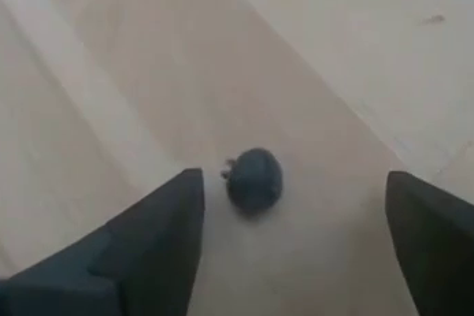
How wide is the dark berry where the fingers would close on it?
Answer: 14mm.
Estimate depth: the dark berry.
[A] 114mm [B] 199mm [C] 600mm [D] 345mm
Answer: A
